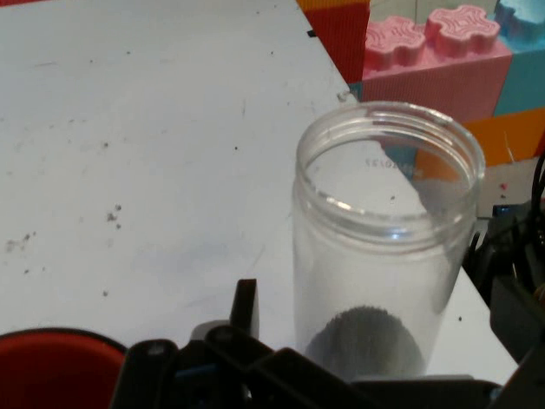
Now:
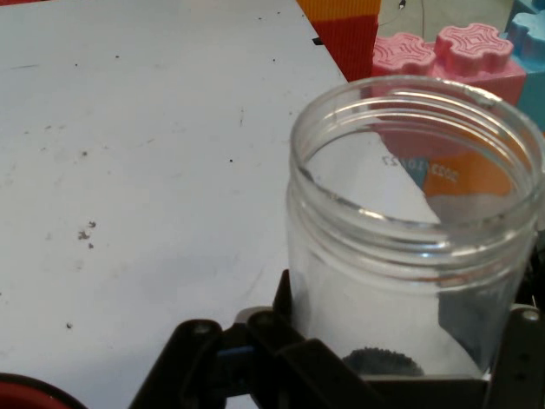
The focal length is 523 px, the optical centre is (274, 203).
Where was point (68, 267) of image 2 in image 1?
[100, 244]
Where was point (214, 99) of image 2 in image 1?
[219, 92]
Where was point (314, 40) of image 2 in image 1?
[308, 32]
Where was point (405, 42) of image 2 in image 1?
[397, 26]
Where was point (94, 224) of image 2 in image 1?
[119, 207]
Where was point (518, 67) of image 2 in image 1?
[505, 47]
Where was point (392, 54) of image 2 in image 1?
[384, 38]
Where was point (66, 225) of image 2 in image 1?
[95, 209]
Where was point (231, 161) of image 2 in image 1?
[236, 148]
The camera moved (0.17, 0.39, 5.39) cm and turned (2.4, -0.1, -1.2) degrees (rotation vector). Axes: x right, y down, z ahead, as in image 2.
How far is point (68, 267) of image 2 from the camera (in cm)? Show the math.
Same point in image 1: (100, 244)
Lens distortion: small
With the camera's turn undone = (100, 244) rotated by (-2.4, 0.1, 1.2) degrees = (99, 262)
Shift in x = 99 − 68 = 31 px
Pixels from centre = 99 − 274 = -175 px
Depth = (focal length × move right − pixels from centre × move ahead) ÷ shift = (523 × 0.17 − (-175) × 5.39) ÷ 31 = (88.91 − (-943.25)) ÷ 31 = 1032.16 ÷ 31 = 33.3 cm
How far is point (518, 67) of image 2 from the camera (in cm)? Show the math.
Same point in image 1: (505, 47)
Lens distortion: small
With the camera's turn undone = (505, 47) rotated by (-2.4, 0.1, 1.2) degrees = (506, 75)
Shift in x = 506 − 518 = -12 px
Pixels from centre = 506 − 274 = 232 px
Depth = (focal length × move right − pixels from centre × move ahead) ÷ shift = (523 × 0.17 − 232 × 5.39) ÷ (-12) = (88.91 − 1250.48) ÷ (-12) = -1161.57 ÷ (-12) = 96.8 cm
